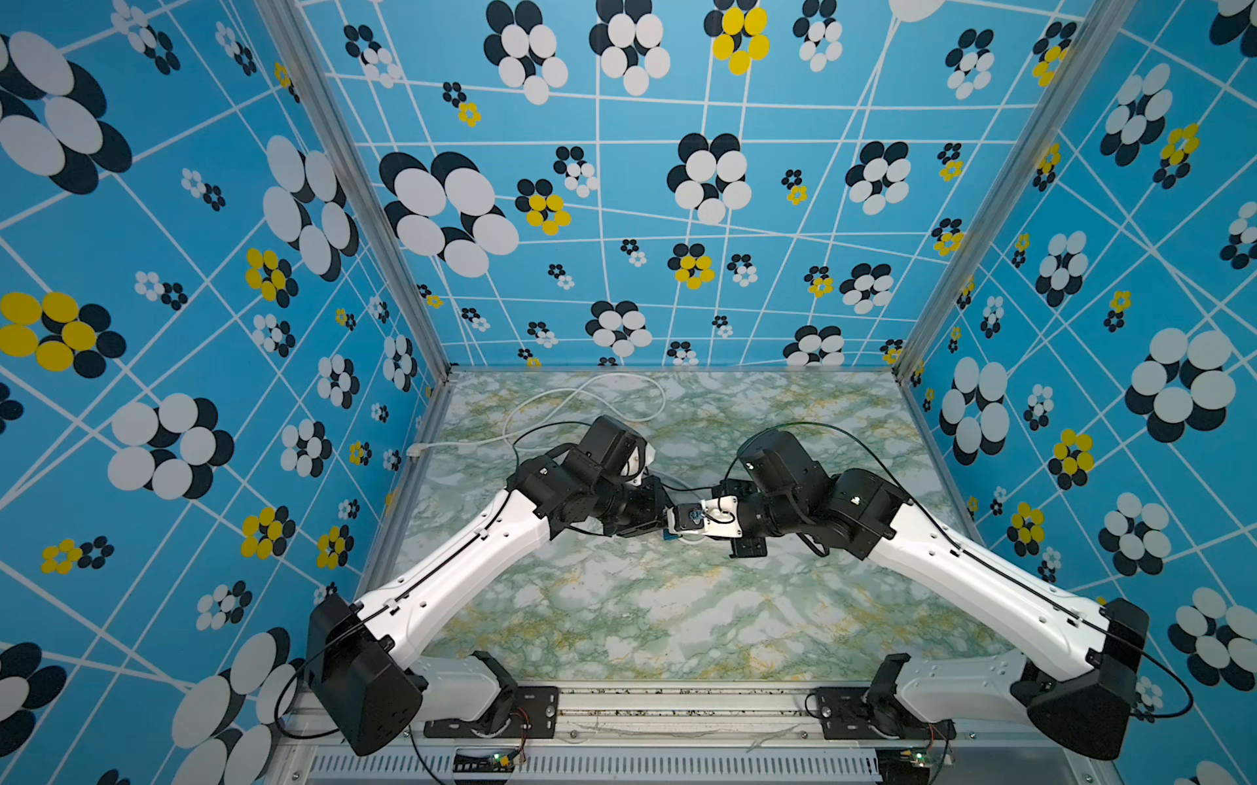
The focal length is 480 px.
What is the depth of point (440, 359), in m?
1.22
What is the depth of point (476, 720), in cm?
63.1
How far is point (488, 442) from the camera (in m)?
1.09
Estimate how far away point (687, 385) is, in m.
1.20
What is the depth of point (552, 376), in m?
1.23
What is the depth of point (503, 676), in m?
0.66
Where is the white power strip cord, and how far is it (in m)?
(414, 451), 1.085 m
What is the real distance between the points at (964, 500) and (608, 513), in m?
0.85
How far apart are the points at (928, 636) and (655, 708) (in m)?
0.48
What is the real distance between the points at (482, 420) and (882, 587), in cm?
90.2
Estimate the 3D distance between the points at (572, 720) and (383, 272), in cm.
92.0
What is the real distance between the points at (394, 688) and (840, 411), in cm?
102.9
